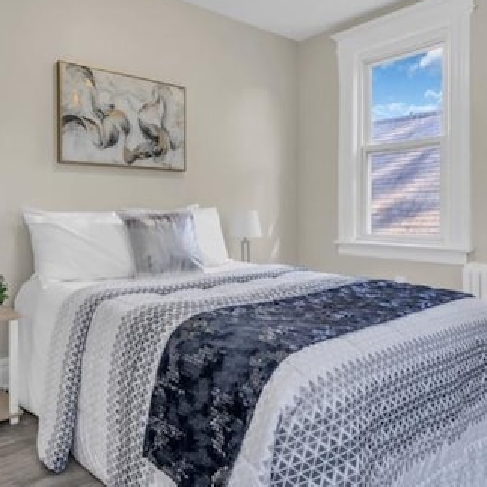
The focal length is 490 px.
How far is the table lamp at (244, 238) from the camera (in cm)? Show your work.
Opposite edges: (237, 210), (250, 262)
Actual span: about 40.6 cm
Span in pixels = sqrt((250 - 237)^2 + (262 - 210)^2) = 54 px
Distance = focal length * actual span / span in pixels = 490 * 40.6 / 54 = 368.4 cm
